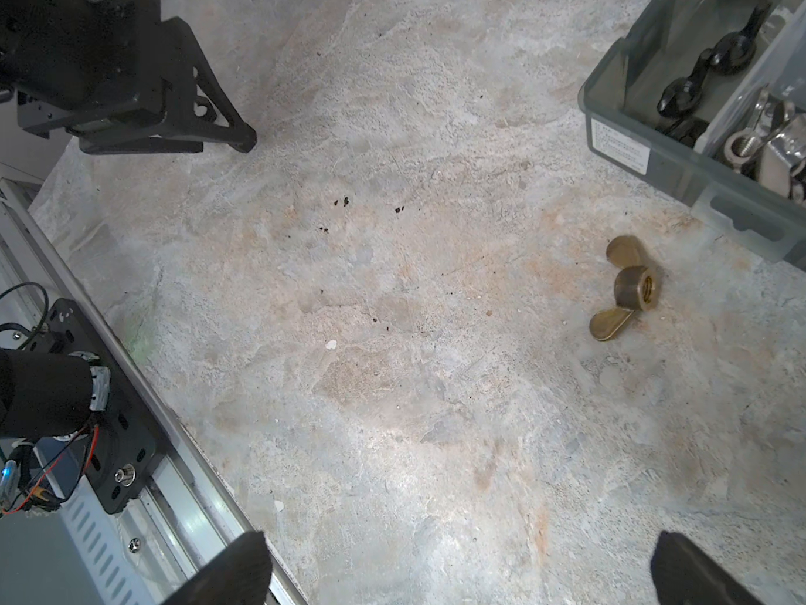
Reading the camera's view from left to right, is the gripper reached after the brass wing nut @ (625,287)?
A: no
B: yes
A
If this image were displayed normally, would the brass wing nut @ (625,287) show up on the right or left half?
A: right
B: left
A
